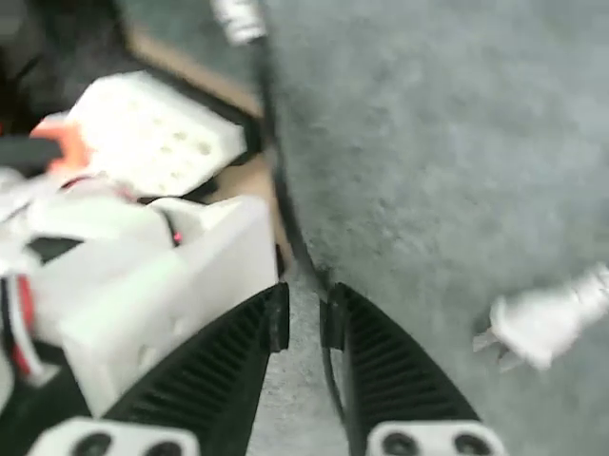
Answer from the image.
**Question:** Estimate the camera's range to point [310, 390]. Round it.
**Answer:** Somewhere near 8 in.

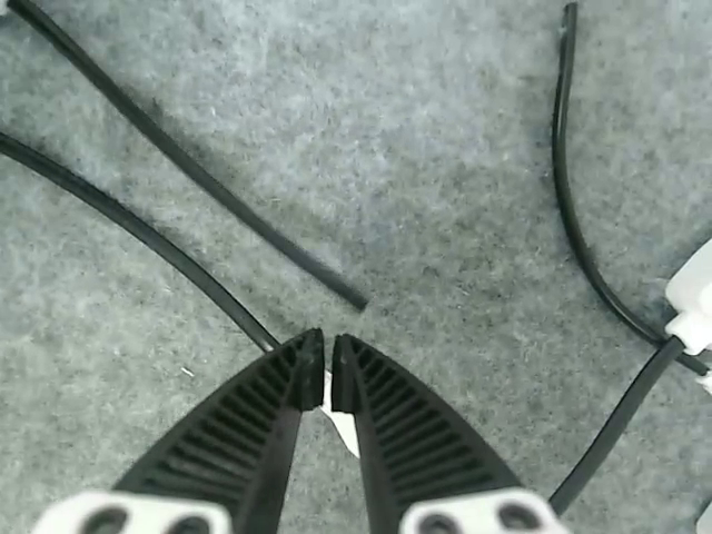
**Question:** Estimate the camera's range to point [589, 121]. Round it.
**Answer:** Somewhere near 6 in.

